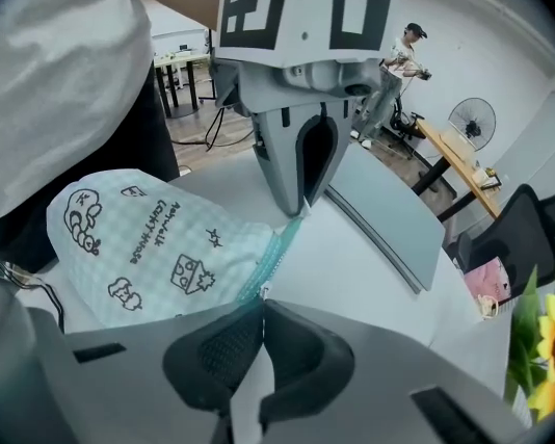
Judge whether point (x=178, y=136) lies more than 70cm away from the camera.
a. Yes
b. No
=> a
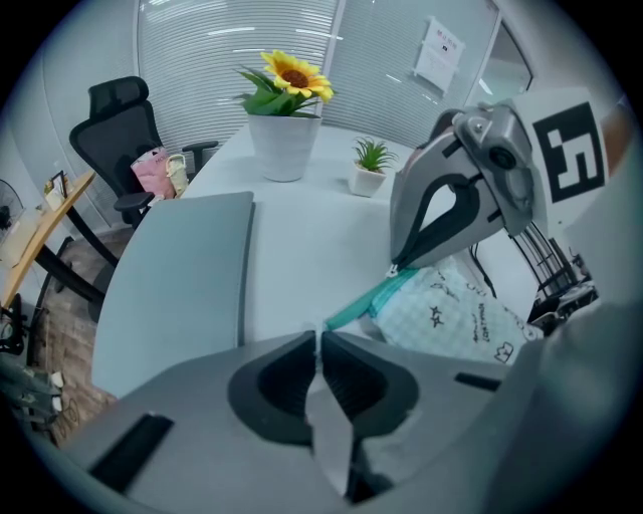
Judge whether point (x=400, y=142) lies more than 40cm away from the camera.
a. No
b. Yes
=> b
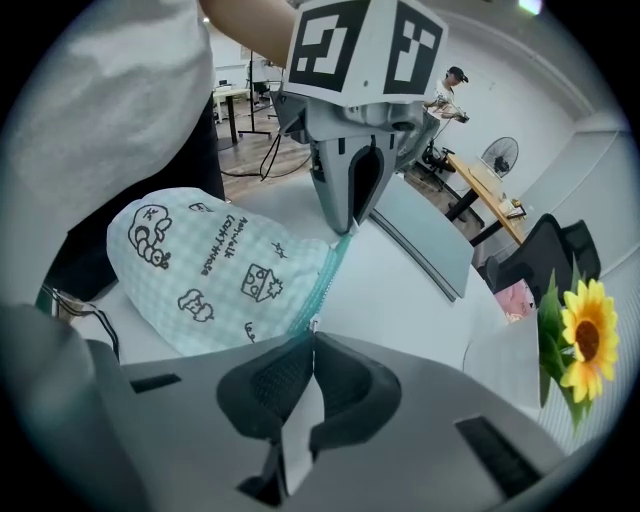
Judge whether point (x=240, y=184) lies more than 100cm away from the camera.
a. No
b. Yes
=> b
